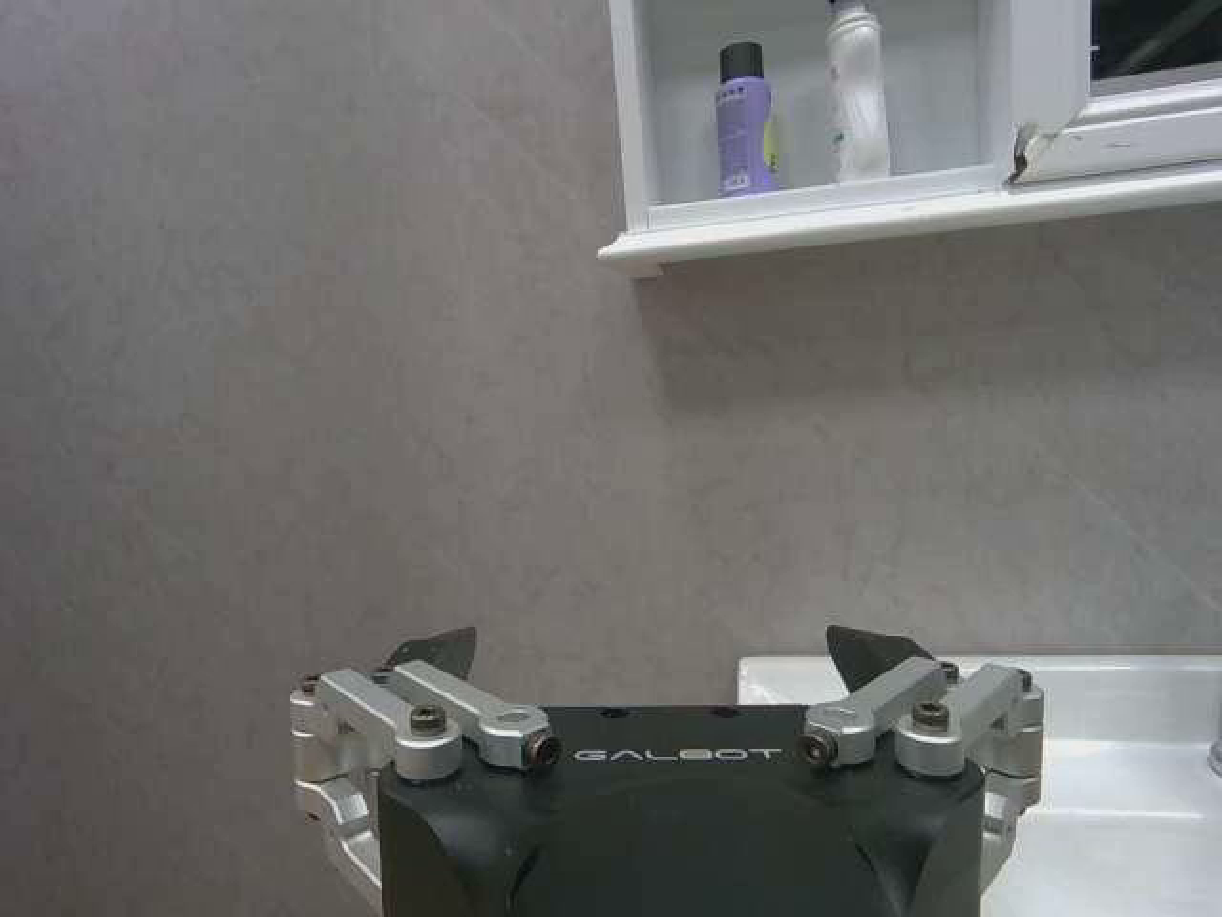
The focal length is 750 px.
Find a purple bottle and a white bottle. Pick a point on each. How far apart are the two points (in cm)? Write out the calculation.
Purple bottle: at (745, 119), depth ≈ 58.1 cm
White bottle: at (858, 90), depth ≈ 55.2 cm
Offset in the image plane ≈ 8.0 cm
Depth offset = 58.1 - 55.2 = 2.9 cm
Distance = √(offset in the image plane² + depth offset²) = √(8.0² + 2.9²) = 8.5 cm
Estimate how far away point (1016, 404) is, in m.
0.633
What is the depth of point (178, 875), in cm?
90.9
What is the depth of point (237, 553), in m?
0.821
